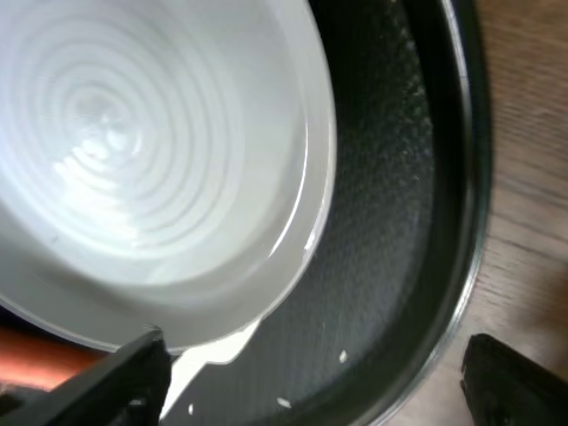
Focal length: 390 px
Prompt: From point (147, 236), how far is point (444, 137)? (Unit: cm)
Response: 13.4 centimetres

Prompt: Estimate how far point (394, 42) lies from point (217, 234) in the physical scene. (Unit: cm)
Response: 10.5 centimetres

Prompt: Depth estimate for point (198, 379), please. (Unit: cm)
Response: 21.6 centimetres

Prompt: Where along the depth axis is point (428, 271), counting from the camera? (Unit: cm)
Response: 15.4 centimetres

